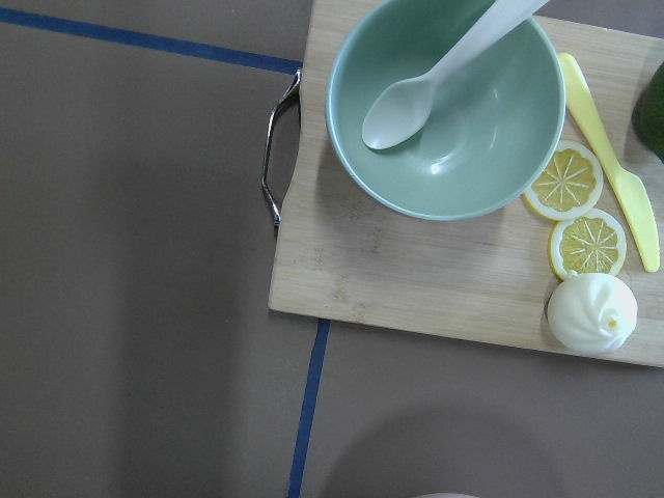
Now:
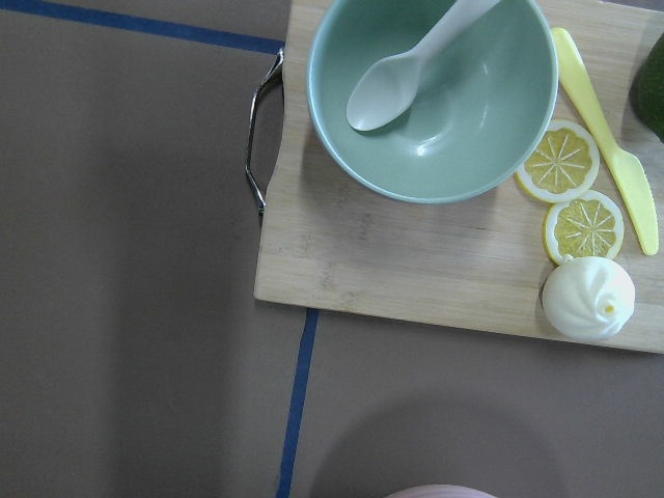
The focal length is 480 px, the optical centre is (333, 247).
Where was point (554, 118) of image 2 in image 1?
[560, 140]
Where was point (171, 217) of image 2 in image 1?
[189, 228]
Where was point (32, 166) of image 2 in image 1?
[56, 177]
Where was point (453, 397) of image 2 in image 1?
[460, 408]
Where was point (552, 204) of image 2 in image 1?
[557, 222]
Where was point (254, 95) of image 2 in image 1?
[272, 113]
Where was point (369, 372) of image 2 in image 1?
[378, 382]
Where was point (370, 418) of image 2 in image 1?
[379, 427]
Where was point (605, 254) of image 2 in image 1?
[608, 271]
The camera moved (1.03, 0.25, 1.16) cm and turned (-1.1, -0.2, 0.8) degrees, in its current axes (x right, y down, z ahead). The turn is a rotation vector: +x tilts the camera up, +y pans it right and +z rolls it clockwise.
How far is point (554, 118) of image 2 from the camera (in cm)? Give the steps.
Same point in image 1: (560, 140)
Lens distortion: small
With the camera's turn undone = (560, 140) rotated by (1.1, 0.2, -0.8) degrees = (562, 127)
Parallax in y = 127 − 118 = 9 px, too small to triangulate
Depth by eye ≈ 34.1 cm
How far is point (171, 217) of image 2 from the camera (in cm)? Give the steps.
Same point in image 1: (189, 228)
Lens distortion: small
With the camera's turn undone = (189, 228) rotated by (1.1, 0.2, -0.8) degrees = (190, 221)
Parallax in x = 190 − 171 = 19 px
Pixels from centre = 190 − 333 = -143 px
Depth = (focal length × move right − pixels from centre × move ahead) ÷ parallax = (480 × 1.03 − (-143) × 1.16) ÷ 19 = (494.4 − (-165.88)) ÷ 19 = 660.28 ÷ 19 = 34.8 cm
